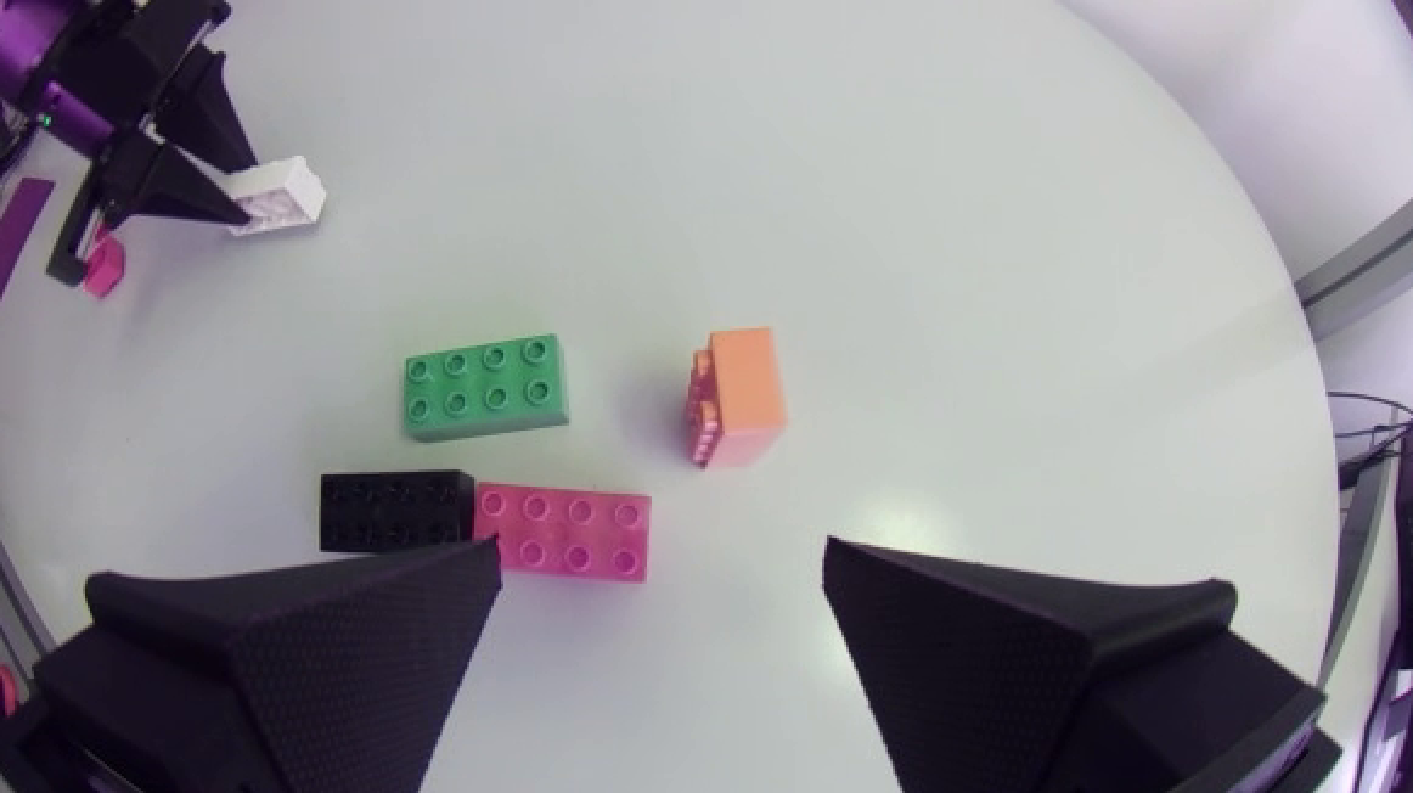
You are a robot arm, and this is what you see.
width of the green brick at (490,387) in scene - 3 cm
nearer the camera, the red brick at (563,529) or the orange brick at (742,397) - the orange brick
the green brick at (490,387) camera distance - 20 cm
